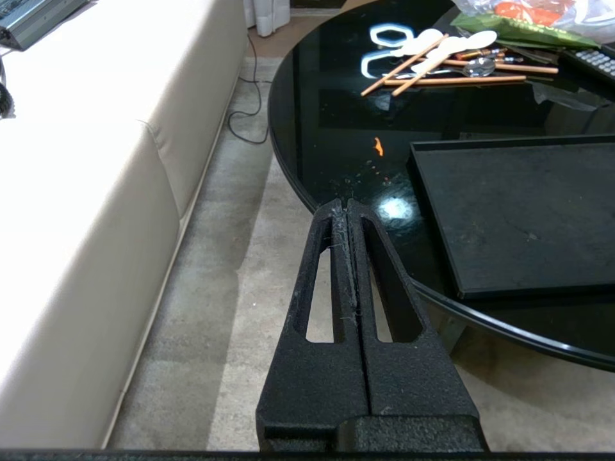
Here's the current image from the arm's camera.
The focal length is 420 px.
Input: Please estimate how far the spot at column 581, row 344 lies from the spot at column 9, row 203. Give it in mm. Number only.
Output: 734
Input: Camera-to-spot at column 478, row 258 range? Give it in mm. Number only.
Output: 462
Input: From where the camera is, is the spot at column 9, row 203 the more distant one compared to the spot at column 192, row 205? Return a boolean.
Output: False
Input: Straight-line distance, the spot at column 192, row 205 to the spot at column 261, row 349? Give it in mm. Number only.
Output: 379
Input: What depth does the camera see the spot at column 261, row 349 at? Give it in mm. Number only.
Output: 890
